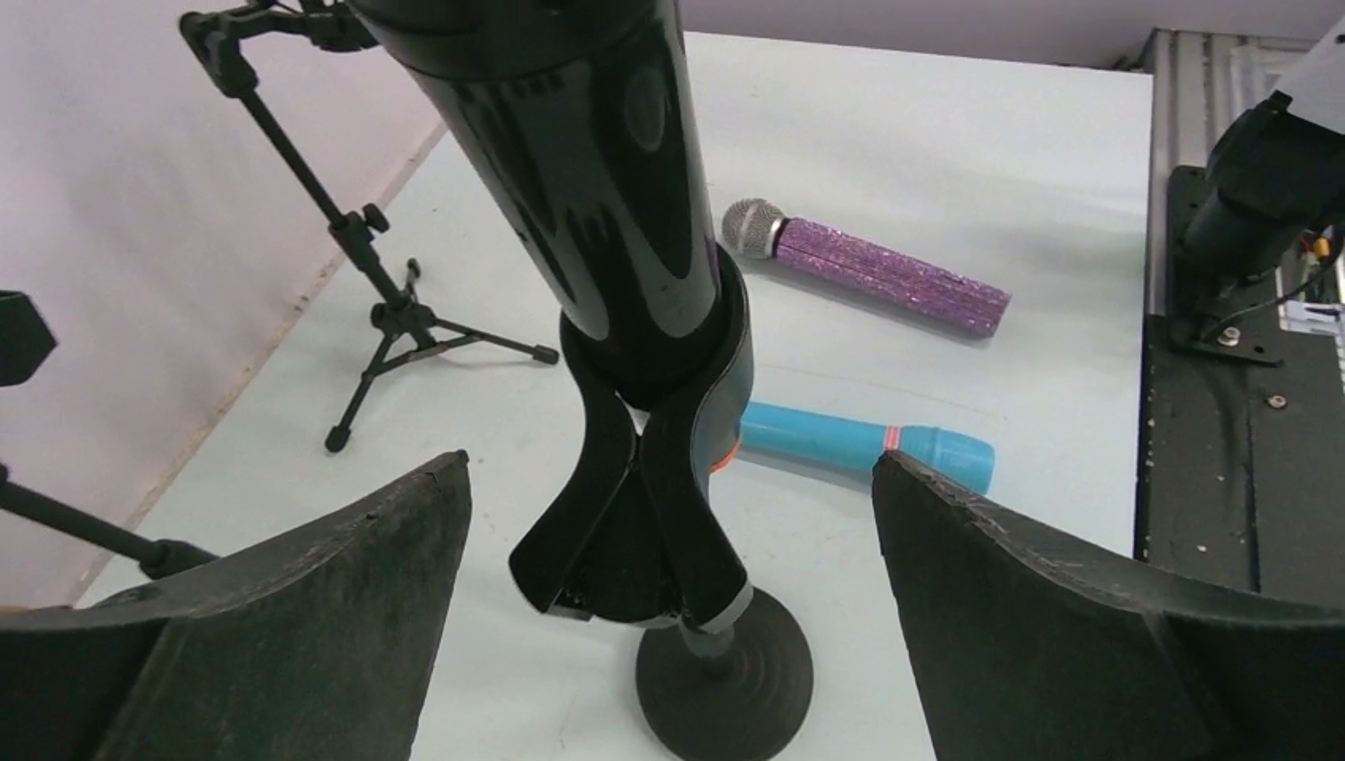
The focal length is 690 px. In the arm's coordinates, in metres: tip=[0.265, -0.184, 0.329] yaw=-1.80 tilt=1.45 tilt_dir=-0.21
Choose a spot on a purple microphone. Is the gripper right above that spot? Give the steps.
Purple microphone: pixel (814, 249)
Where the gripper would land: (670, 469)
Error right in the image ≈ 0.072 m
Error up in the image ≈ 0.329 m
Image right, in the arm's axes = (cos(yaw), sin(yaw)) = (cos(-1.80), sin(-1.80)) = (-0.227, -0.974)
Image up, in the arm's axes = (-sin(yaw), cos(yaw)) = (0.974, -0.227)
Move = error right × image right + error up × image up = 0.072 × (-0.227, -0.974) + 0.329 × (0.974, -0.227) = (0.304, -0.145) m
Goal = tip + move = (0.265, -0.184) + (0.304, -0.145) = (0.569, -0.329) m
Length of the move = √(0.304² + (-0.145)²) = 0.337 m
Lined up (within 0.02 m)? 0.337 ≥ 0.02, so no
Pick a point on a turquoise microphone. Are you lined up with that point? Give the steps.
Turquoise microphone: pixel (833, 443)
Where the gripper would land: (670, 469)
Error right in the image ≈ 0.066 m
Error up in the image ≈ 0.153 m
Image right, in the arm's axes = (cos(yaw), sin(yaw)) = (cos(-1.80), sin(-1.80)) = (-0.227, -0.974)
Image up, in the arm's axes = (-sin(yaw), cos(yaw)) = (0.974, -0.227)
Move = error right × image right + error up × image up = 0.066 × (-0.227, -0.974) + 0.153 × (0.974, -0.227) = (0.134, -0.099) m
Goal = tip + move = (0.265, -0.184) + (0.134, -0.099) = (0.399, -0.283) m
Length of the move = √(0.134² + (-0.099)²) = 0.167 m
Lined up (within 0.02 m)? 0.167 ≥ 0.02, so no
